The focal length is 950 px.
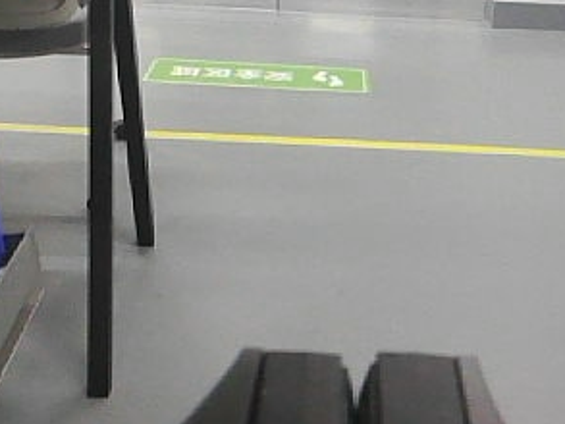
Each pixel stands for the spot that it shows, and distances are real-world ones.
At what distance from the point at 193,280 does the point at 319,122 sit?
1.041 m

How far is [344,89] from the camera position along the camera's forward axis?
10.657ft

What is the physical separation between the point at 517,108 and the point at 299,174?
93.3 centimetres

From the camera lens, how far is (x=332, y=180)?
253.1 cm

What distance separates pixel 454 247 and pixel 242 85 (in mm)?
1281

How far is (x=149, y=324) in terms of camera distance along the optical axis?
1.869 meters

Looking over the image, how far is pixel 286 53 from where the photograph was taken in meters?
3.634

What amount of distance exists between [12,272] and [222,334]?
62.0 centimetres

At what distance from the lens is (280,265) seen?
82.61 inches

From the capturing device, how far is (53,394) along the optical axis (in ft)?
5.444

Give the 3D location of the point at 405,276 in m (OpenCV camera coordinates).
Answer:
(0.269, 0.140, 2.063)

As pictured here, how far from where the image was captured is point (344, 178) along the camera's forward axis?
2.547 m

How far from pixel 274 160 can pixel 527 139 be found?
0.793 meters

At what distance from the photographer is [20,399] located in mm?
1647

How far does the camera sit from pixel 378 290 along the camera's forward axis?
79.00 inches

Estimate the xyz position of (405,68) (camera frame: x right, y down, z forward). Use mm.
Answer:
(455, -527, 3492)

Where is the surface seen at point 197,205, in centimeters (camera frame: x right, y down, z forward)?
(-20.5, -1.7, 236.9)

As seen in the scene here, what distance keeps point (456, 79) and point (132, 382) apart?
2056mm
